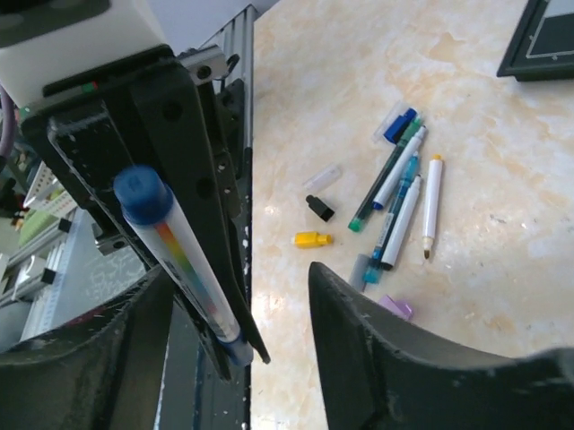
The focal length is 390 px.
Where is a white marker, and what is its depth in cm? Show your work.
Pixel: (412, 197)
Edges: (385, 268), (419, 176)
Size in pixels = sqrt((419 - 385)**2 + (268 - 176)**2) = 98 px
Actual size ~ 8.2 cm
Distance from the camera = focal length * actual size / size in pixels = 390 * 8.2 / 98 = 32.6 cm
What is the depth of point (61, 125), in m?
0.124
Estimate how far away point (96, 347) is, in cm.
7.3
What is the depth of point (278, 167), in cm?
46.0
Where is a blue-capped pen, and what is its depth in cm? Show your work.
Pixel: (371, 277)
Edges: (370, 282), (416, 151)
Size in pixels = sqrt((416 - 370)**2 + (282 - 151)**2) = 139 px
Actual size ~ 12.0 cm
Distance from the camera = focal length * actual size / size in pixels = 390 * 12.0 / 139 = 33.7 cm
